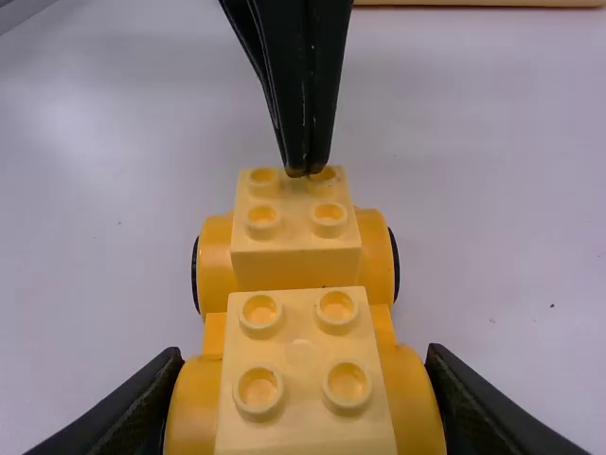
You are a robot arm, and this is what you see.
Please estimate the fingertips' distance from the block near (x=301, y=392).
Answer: 2.4 centimetres
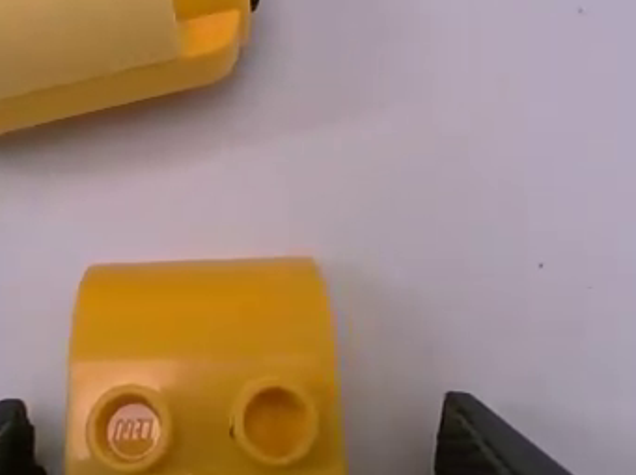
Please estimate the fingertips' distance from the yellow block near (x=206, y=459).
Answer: 1.6 centimetres
